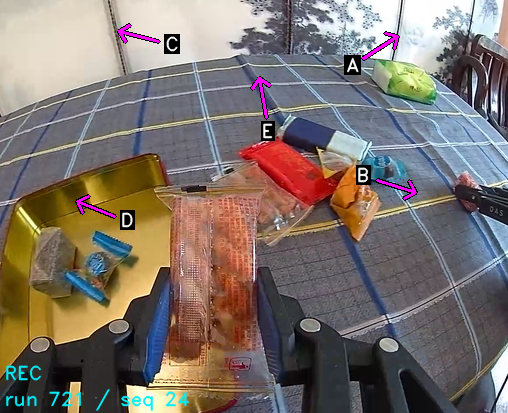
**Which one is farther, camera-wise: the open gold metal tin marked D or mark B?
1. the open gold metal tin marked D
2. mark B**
2. mark B

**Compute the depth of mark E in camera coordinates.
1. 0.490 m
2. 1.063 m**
1. 0.490 m

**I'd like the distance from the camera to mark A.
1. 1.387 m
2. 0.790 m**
2. 0.790 m

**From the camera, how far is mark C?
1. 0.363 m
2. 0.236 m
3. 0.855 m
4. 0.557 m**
4. 0.557 m

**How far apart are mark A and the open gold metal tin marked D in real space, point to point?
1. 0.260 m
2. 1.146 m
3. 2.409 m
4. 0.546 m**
2. 1.146 m

